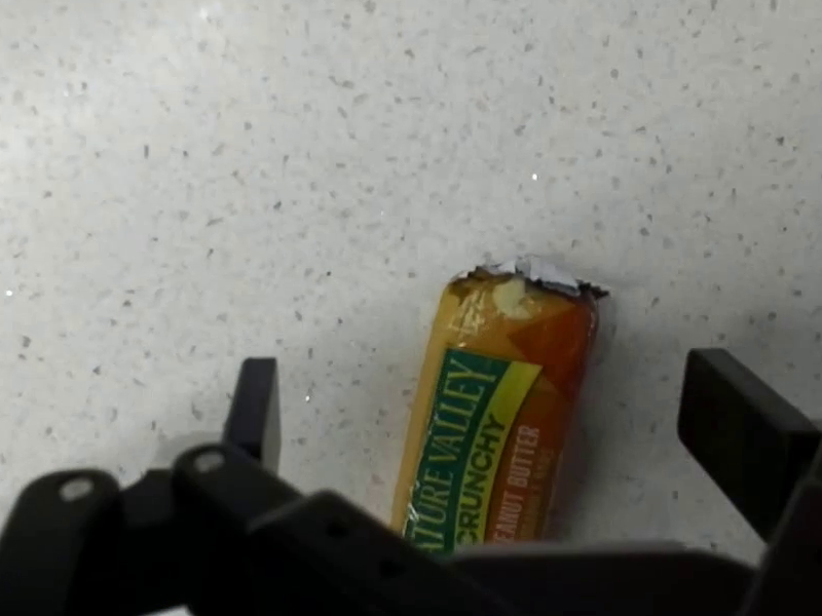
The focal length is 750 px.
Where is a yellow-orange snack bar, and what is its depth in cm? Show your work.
Location: (518, 310)
Edges: (418, 387), (568, 426)
Apparent span = √((568 - 418)² + (426 - 387)²) = 155 px
Physical span ≈ 4.0 cm
Distance = focal length × physical span / apparent span = 750 × 4.0 / 155 = 19.4 cm
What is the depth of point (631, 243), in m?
0.217
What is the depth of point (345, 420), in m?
0.221
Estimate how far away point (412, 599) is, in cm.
8.0
